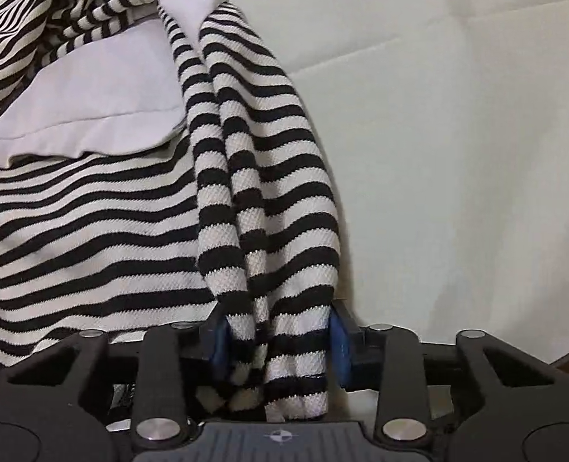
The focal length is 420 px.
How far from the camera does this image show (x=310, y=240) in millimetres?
157

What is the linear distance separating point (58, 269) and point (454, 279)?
0.642 ft

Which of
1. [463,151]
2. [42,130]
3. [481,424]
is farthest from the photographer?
[42,130]

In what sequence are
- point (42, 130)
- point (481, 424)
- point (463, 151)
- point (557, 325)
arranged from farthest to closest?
1. point (42, 130)
2. point (463, 151)
3. point (557, 325)
4. point (481, 424)

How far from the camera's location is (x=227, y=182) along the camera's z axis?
0.162m

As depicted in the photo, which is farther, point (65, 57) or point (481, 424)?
point (65, 57)

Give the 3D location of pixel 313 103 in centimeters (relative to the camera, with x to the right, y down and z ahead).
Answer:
(1.6, -7.2, 22.9)

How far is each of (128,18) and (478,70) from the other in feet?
0.833

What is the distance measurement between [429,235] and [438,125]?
0.210ft

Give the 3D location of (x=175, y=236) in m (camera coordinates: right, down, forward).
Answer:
(-0.052, 0.003, 0.195)

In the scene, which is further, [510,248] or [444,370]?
[510,248]

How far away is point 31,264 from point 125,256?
0.204 ft

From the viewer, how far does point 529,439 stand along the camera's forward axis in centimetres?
5.1

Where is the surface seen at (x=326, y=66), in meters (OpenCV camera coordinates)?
(0.025, -0.099, 0.239)

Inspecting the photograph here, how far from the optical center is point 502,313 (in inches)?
6.55

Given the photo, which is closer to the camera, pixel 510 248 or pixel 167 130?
pixel 510 248

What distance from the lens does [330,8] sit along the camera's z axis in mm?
260

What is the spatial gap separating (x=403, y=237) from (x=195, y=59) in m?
0.144

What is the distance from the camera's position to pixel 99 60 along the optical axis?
26.3 centimetres

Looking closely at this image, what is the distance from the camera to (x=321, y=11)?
10.26 inches

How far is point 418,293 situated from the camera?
17.8 cm

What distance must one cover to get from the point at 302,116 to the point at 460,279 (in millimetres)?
112

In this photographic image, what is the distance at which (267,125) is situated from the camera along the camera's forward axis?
7.83 inches
